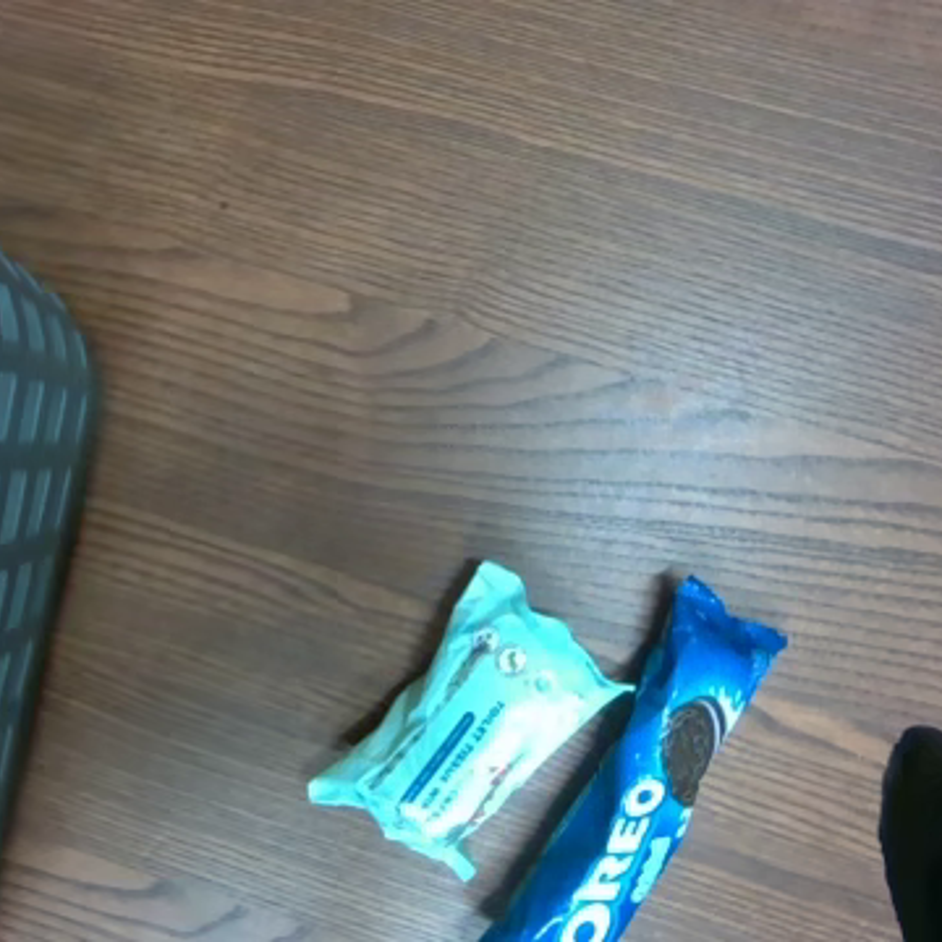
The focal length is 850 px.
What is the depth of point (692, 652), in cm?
35.0
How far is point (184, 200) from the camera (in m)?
0.39
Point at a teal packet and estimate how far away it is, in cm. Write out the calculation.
Pixel: (511, 689)
Edges: (391, 836), (558, 622)
Apparent span = √((558 − 391)² + (836 − 622)²) = 271 px
Physical span ≈ 11.5 cm
Distance = focal length × physical span / apparent span = 850 × 11.5 / 271 = 36.1 cm
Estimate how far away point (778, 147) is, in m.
0.38
